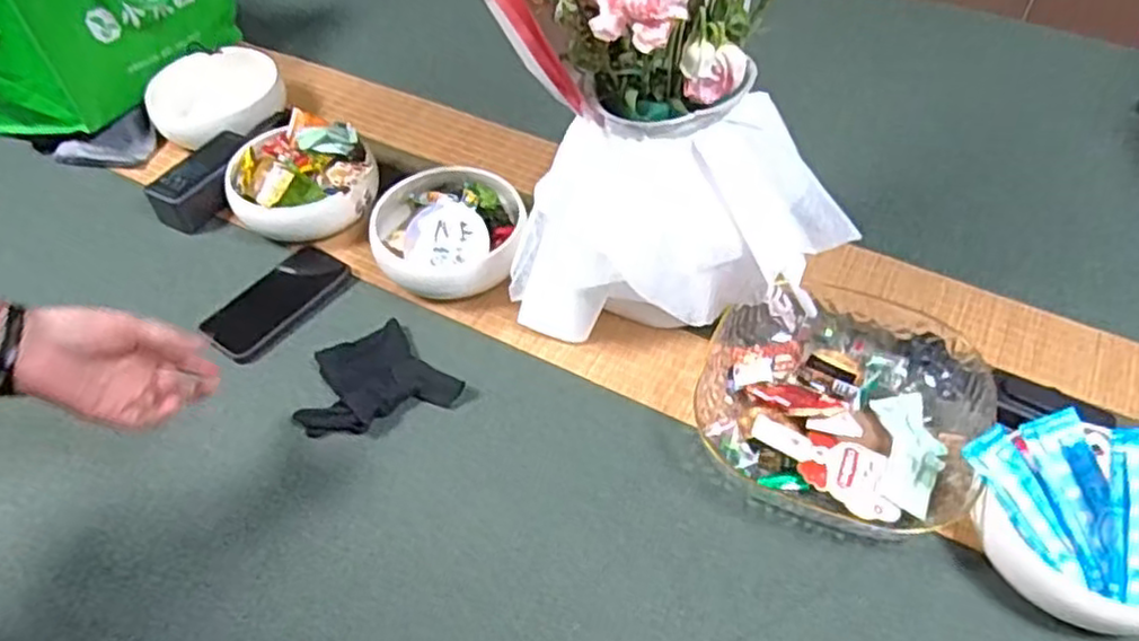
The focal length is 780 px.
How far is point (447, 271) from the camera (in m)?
0.789
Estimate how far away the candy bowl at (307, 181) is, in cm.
87.0
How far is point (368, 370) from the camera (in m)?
0.713
